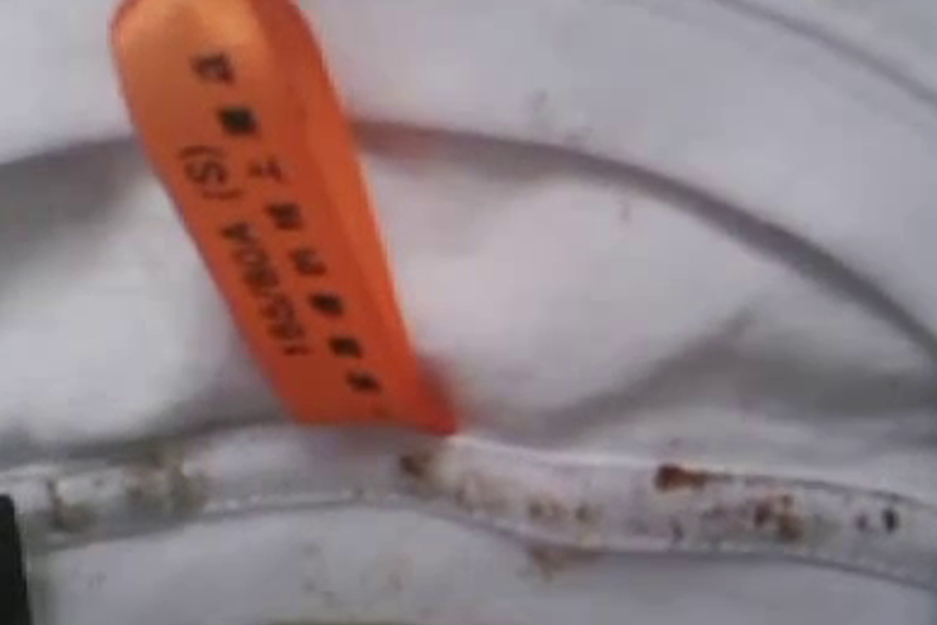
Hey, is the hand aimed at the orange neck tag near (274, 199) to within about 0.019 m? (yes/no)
no

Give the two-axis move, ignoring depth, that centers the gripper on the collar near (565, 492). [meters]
0.006 right and 0.005 up

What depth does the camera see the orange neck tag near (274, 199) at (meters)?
0.107

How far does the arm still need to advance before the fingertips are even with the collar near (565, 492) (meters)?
0.009

